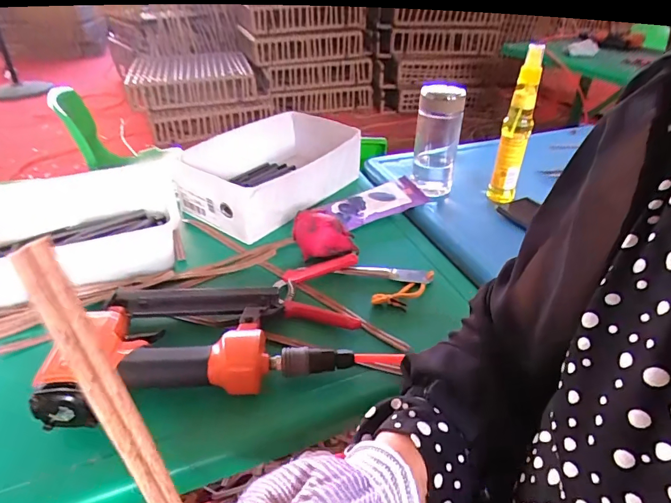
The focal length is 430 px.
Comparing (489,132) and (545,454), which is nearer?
(545,454)

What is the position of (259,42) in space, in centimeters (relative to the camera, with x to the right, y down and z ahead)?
(-35.1, -96.7, 196.9)

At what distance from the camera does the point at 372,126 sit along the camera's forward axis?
6.389 ft

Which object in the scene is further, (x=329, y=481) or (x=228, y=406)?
(x=228, y=406)

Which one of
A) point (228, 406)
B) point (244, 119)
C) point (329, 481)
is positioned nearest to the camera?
point (329, 481)

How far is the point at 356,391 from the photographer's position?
425 mm

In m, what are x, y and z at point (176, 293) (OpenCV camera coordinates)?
(-0.183, 0.048, 0.487)

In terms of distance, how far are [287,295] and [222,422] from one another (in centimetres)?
18.3

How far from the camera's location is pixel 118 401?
13.0 centimetres

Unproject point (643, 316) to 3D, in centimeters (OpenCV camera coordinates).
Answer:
(13.5, 2.9, 18.6)

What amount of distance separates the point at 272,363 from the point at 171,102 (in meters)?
1.927

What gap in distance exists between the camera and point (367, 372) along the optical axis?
0.436 meters

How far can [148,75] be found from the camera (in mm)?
2021

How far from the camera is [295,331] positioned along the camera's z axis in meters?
0.488

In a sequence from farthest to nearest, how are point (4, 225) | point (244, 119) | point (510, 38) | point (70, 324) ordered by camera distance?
1. point (510, 38)
2. point (244, 119)
3. point (4, 225)
4. point (70, 324)

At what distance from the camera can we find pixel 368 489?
0.199 meters

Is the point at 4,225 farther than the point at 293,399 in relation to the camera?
Yes

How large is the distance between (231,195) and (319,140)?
0.281 meters

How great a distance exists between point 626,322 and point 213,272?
47.9 cm

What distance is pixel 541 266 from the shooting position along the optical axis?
279 millimetres

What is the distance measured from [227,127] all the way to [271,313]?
1766mm

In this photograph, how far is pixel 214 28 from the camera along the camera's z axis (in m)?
2.471

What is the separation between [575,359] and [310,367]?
0.846ft
